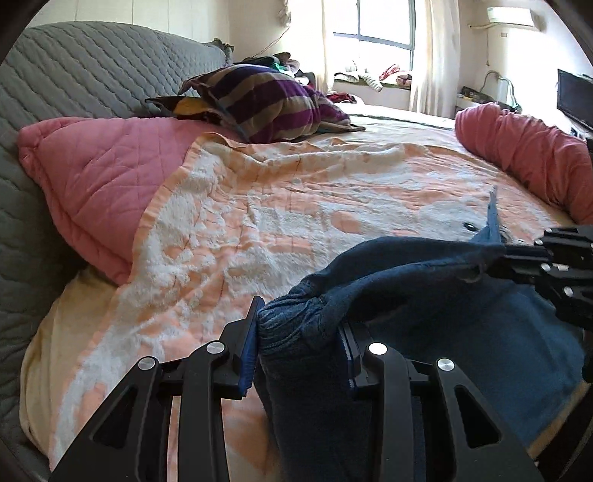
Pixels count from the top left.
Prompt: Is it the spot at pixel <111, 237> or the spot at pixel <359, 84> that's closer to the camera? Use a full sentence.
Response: In this photo, of the spot at pixel <111, 237> and the spot at pixel <359, 84>, the one closer to the camera is the spot at pixel <111, 237>.

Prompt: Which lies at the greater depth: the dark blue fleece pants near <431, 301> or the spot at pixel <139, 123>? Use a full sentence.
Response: Between the dark blue fleece pants near <431, 301> and the spot at pixel <139, 123>, the greater distance from the camera belongs to the spot at pixel <139, 123>.

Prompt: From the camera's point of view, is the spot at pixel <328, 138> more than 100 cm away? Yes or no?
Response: No

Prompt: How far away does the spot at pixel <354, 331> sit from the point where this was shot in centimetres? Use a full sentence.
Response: The estimated depth of the spot at pixel <354, 331> from the camera is 8.6 cm.

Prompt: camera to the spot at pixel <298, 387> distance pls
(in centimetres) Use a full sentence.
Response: Along the camera's viewing axis, the spot at pixel <298, 387> is 8.9 cm out.

